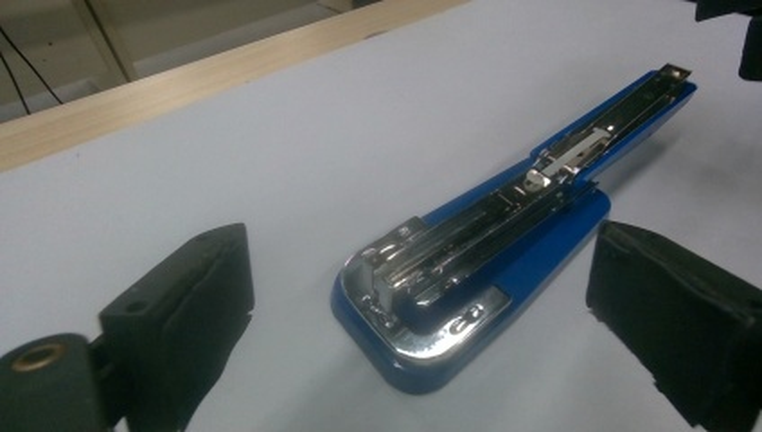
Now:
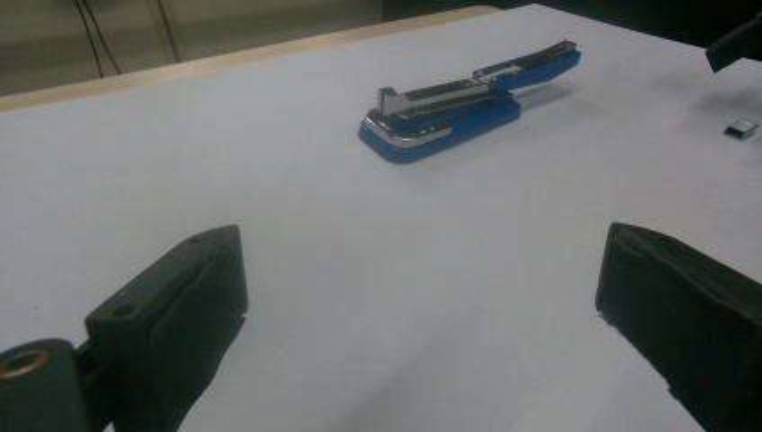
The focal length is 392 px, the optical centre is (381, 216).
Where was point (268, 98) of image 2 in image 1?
[168, 208]
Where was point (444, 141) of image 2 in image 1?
[500, 322]
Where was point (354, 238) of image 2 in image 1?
out of view
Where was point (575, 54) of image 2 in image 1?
[690, 90]
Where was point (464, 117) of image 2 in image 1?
[526, 253]
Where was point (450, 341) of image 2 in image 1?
out of view
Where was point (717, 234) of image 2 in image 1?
out of view
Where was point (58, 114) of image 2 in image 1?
out of view
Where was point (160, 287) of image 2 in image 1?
on the gripper
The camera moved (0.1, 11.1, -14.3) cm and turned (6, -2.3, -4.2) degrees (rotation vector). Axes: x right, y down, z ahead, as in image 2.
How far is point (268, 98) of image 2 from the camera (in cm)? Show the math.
Match in image 1: (168, 208)
Lens distortion: small
Corrected for the turn = (168, 208) rotated by (-6, 2.3, 4.2) degrees = (187, 234)
Disparity in y = 234 - 98 = 136 px
Pixels from centre = 234 - 216 = 18 px
Depth = (focal length × move down - pixels from centre × move ahead) / disparity = (392 × 11.1 - 18 × (-14.3)) / 136 = (4351.2 - (-257.4)) / 136 = 4608.6 / 136 = 33.9 cm
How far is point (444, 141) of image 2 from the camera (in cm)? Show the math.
Match in image 1: (500, 322)
Lens distortion: small
Corrected for the turn = (500, 322) rotated by (-6, 2.3, 4.2) degrees = (512, 379)
Disparity in y = 379 - 141 = 238 px
Pixels from centre = 379 - 216 = 163 px
Depth = (focal length × move down - pixels from centre × move ahead) / disparity = (392 × 11.1 - 163 × (-14.3)) / 238 = (4351.2 - (-2330.9)) / 238 = 6682.1 / 238 = 28.1 cm
